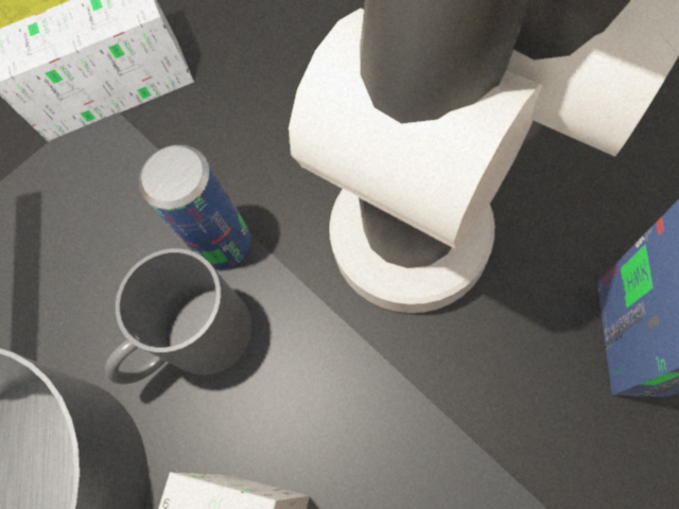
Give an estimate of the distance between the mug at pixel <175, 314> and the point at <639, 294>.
approx. 0.374 meters
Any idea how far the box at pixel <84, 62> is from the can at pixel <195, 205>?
approx. 0.234 meters
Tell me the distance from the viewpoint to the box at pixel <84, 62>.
approx. 0.538 meters
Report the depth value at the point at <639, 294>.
approx. 0.405 meters
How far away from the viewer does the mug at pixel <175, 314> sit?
approx. 0.513 meters
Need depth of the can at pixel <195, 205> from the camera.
approx. 0.415 meters
